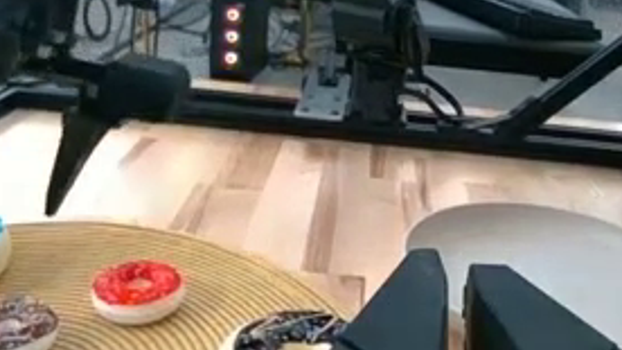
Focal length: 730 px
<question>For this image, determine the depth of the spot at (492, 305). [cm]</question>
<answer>Somewhere near 8.5 cm.</answer>
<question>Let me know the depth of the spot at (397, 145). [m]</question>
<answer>Estimated at 0.851 m.</answer>
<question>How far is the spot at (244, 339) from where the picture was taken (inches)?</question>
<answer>Approximately 14.5 in.</answer>
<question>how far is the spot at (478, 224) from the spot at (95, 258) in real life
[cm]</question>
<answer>I get 28.8 cm.</answer>
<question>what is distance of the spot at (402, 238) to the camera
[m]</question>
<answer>It's about 0.616 m away.</answer>
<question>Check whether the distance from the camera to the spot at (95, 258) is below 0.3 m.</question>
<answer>no</answer>
